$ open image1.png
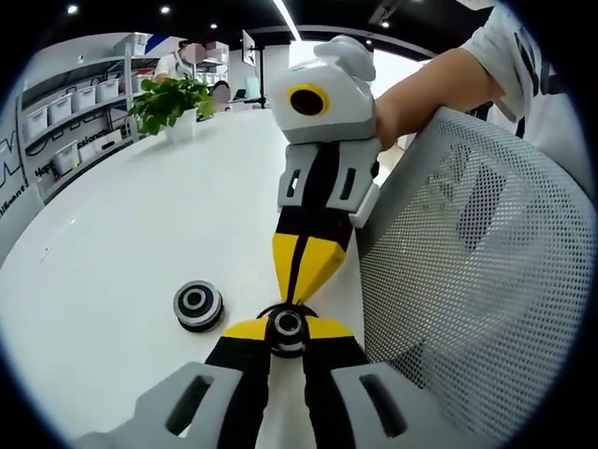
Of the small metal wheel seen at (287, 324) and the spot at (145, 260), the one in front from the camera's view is the small metal wheel seen at (287, 324).
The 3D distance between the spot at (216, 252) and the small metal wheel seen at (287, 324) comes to 12.0cm.
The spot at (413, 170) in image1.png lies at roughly 19.3cm from the camera.
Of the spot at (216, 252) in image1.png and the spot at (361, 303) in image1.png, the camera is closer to the spot at (361, 303) in image1.png.
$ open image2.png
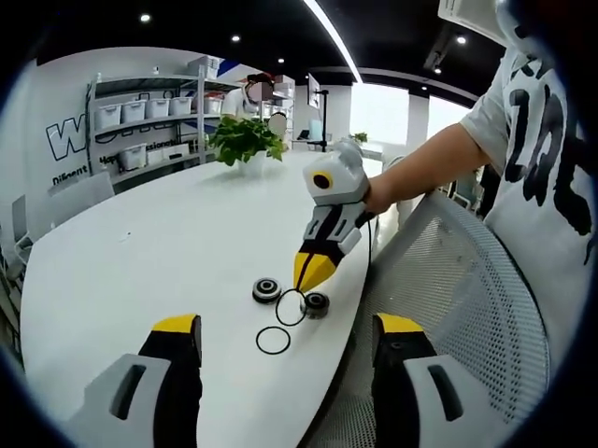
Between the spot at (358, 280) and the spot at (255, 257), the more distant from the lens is the spot at (255, 257).
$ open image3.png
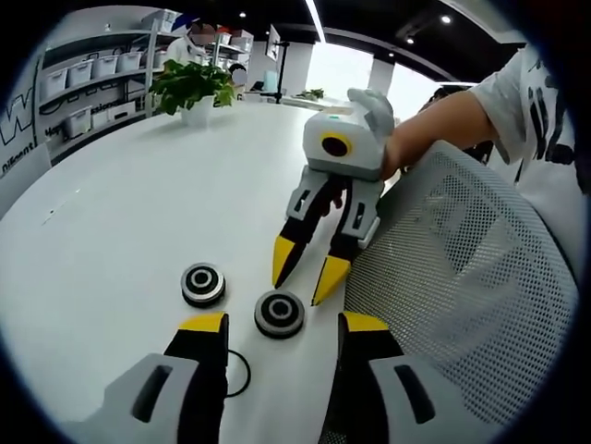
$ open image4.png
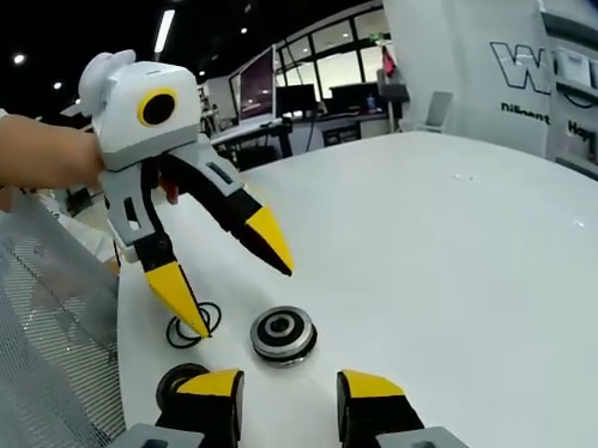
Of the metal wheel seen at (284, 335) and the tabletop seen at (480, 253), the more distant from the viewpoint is the tabletop.
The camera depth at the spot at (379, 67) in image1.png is 352.2cm.
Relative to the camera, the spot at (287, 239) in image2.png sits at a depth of 44.3cm.
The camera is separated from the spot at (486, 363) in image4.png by 11.4cm.
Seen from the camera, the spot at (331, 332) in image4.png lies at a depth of 16.8cm.
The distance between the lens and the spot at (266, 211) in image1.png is 26.8cm.
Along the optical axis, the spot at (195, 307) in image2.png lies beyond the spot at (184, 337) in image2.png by 18.4cm.
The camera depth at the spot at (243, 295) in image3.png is 17.7cm.
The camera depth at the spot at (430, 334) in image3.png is 11.7cm.
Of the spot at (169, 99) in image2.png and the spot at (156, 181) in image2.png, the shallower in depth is the spot at (156, 181) in image2.png.
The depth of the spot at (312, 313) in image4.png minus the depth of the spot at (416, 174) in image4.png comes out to -27.2cm.
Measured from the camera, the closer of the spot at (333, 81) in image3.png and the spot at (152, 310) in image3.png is the spot at (152, 310) in image3.png.
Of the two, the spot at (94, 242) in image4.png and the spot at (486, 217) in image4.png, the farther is the spot at (94, 242) in image4.png.
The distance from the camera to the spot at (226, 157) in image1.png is 44.5cm.
